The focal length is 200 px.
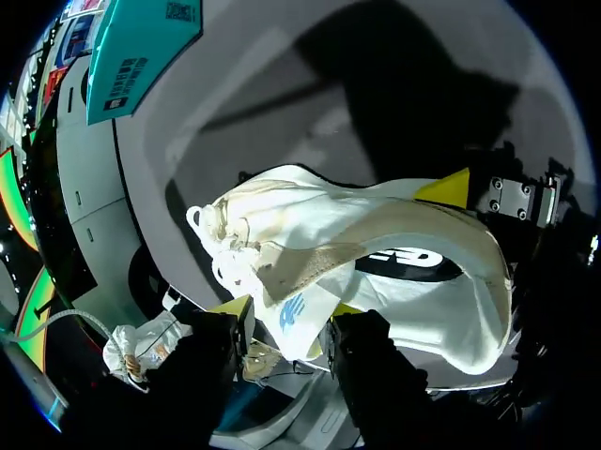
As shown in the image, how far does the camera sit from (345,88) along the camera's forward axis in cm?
12.6

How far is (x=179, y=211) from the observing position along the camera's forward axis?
0.34 metres

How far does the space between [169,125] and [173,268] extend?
458mm

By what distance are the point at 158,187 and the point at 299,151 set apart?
14.46 inches

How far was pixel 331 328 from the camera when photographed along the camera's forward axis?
78 mm

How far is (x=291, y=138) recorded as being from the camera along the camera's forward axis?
6.69 inches

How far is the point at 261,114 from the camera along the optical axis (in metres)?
0.17

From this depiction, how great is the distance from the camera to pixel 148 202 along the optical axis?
44.0 centimetres

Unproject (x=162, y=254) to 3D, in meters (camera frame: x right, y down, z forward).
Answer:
(-0.436, 0.100, 0.554)

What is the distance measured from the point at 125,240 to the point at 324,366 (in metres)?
2.34

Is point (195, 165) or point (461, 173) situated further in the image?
point (195, 165)

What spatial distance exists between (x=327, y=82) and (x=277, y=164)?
9.3 centimetres

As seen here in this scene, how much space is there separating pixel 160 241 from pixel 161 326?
0.91m

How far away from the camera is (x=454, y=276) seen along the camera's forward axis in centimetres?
10.3

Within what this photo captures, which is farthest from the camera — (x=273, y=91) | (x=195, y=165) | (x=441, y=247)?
(x=195, y=165)

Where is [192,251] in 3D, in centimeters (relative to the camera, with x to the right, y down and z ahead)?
(-21.7, 5.8, 38.6)

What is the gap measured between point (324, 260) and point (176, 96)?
0.33 metres

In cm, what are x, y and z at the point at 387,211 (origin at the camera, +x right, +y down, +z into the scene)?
(4.5, -0.6, 8.9)

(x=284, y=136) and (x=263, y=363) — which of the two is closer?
(x=284, y=136)

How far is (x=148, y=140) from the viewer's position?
12.61 inches

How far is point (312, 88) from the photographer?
13.9cm

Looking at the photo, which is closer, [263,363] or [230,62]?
[230,62]

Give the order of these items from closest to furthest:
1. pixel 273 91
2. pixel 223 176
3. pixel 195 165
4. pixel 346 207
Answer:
pixel 346 207
pixel 273 91
pixel 223 176
pixel 195 165
